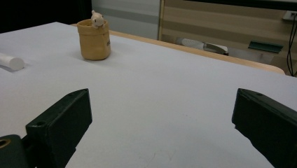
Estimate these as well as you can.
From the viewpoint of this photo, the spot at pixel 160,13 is 56.3 inches away.
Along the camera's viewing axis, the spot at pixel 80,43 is 13.5 inches out.
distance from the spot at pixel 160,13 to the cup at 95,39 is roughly 49.4 inches
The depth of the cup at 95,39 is 13.0 inches.
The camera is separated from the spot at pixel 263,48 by 46.7 inches.
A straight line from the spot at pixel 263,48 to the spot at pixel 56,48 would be 55.3 inches long.
